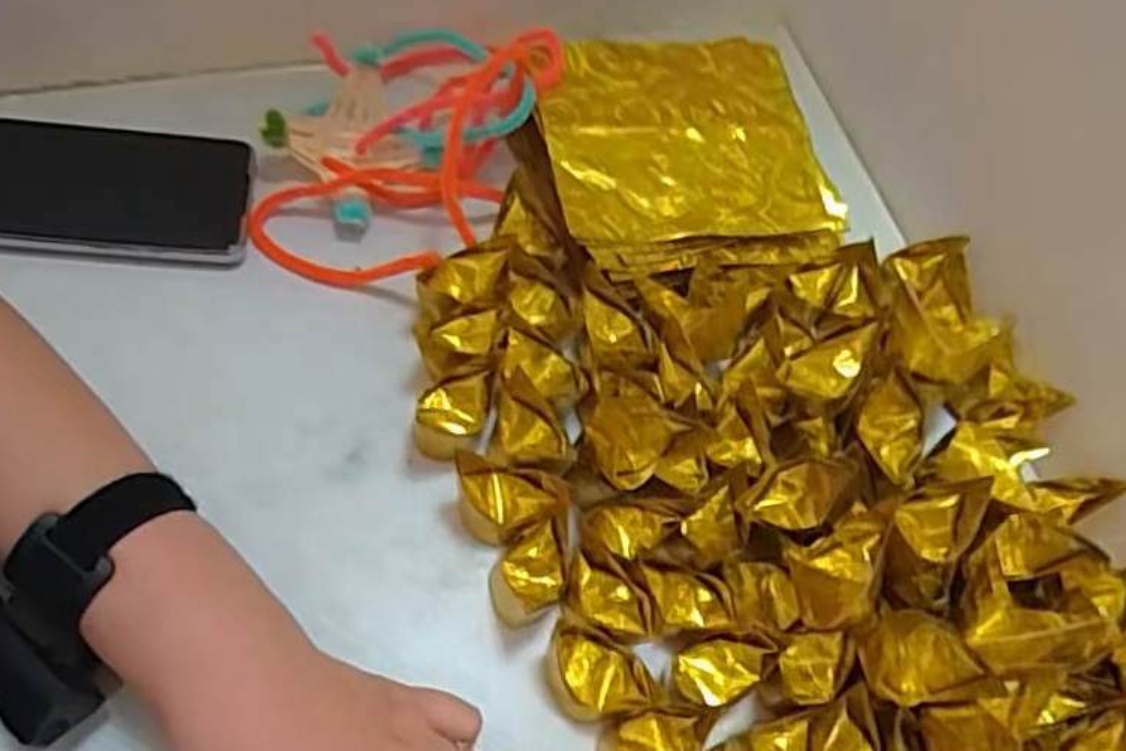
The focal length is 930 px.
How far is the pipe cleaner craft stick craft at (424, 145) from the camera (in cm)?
50.4
